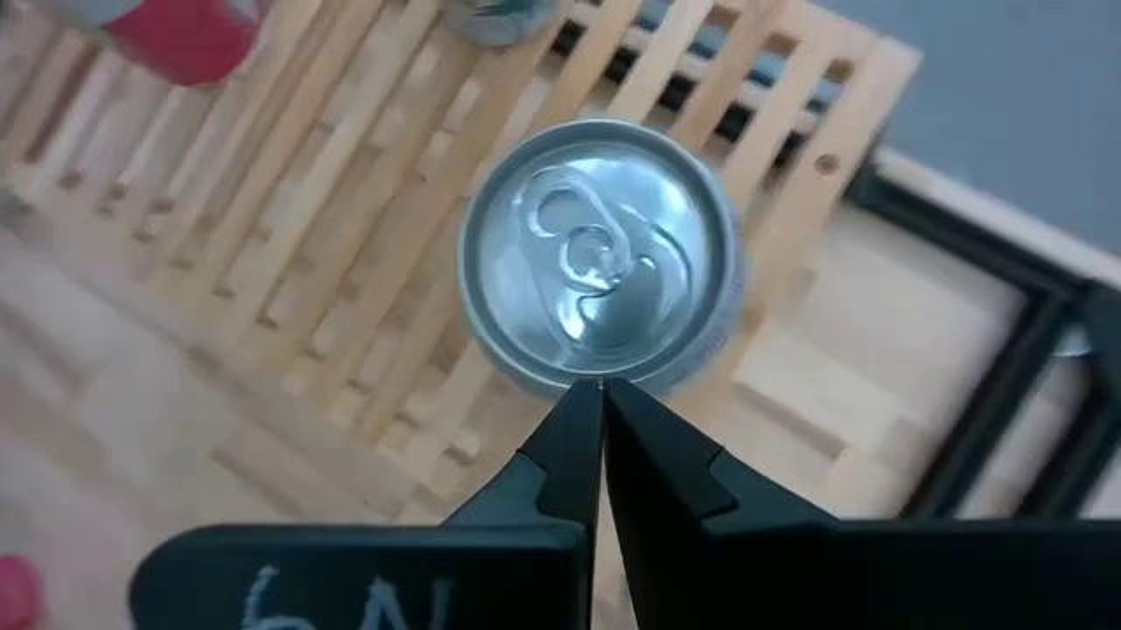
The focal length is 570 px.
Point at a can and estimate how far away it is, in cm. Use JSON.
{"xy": [605, 261], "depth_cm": 11.6}
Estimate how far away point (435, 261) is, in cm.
24.8
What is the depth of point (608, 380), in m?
0.104
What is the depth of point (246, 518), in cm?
43.3
